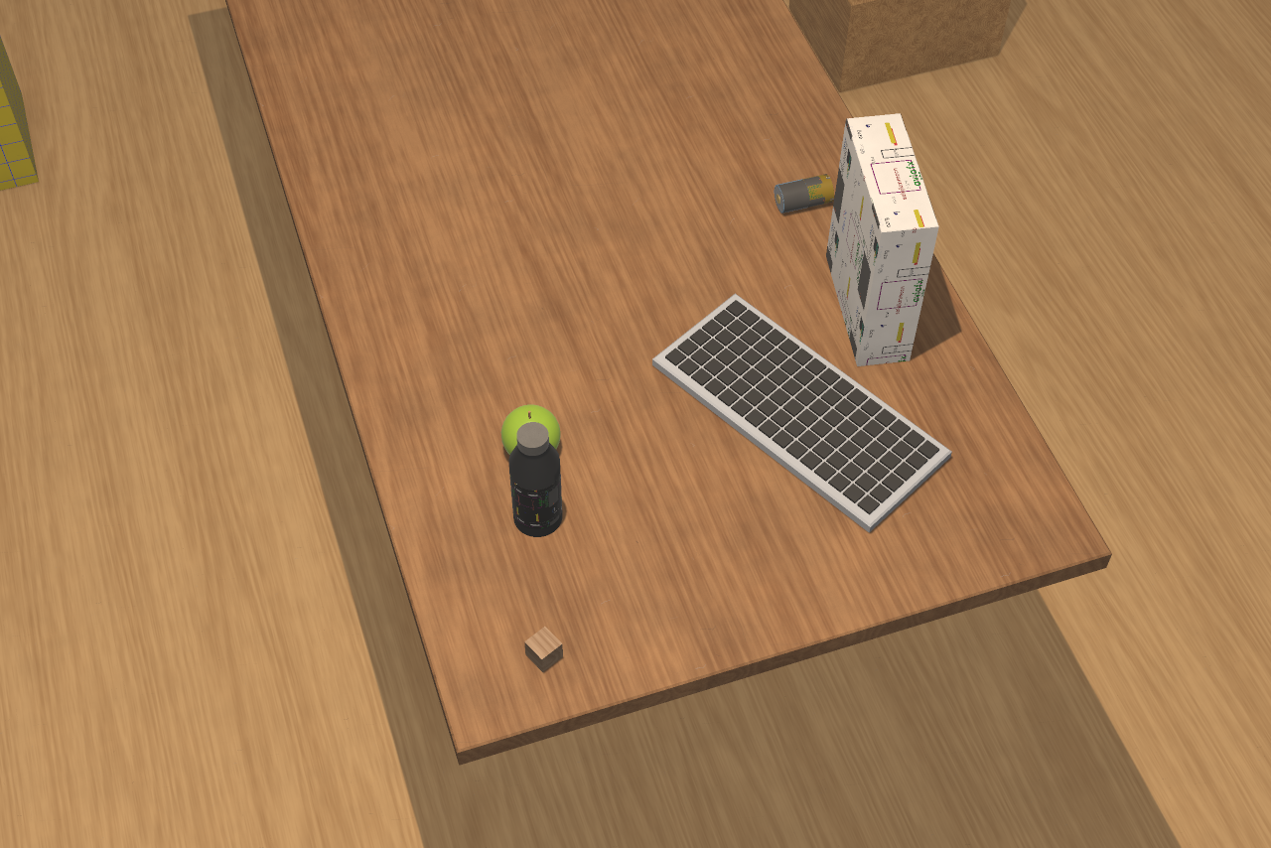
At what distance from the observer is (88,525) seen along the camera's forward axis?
8.816 ft

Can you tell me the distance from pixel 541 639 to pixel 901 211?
54.4 centimetres

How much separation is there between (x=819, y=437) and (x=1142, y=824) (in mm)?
986

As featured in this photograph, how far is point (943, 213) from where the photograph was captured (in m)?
3.098

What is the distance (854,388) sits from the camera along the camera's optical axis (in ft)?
5.942

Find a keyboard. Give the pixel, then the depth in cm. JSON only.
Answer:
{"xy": [802, 411], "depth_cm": 179.3}

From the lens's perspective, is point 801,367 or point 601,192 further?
point 601,192

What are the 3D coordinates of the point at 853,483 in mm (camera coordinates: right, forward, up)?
(219, 1740, -59)

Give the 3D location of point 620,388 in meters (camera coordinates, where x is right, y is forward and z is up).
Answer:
(-0.016, 1.826, 0.037)

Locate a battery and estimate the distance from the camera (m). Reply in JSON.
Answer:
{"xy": [803, 193], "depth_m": 1.957}

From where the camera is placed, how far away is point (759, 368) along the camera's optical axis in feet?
5.977

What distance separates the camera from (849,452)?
69.24 inches

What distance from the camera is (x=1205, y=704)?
8.275 ft

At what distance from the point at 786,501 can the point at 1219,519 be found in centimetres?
123.9

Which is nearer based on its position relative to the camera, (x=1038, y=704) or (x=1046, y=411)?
(x=1038, y=704)

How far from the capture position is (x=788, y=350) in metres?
1.837

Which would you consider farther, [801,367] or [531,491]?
[801,367]

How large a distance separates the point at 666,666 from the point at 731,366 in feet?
1.164

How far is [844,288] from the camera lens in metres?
1.864
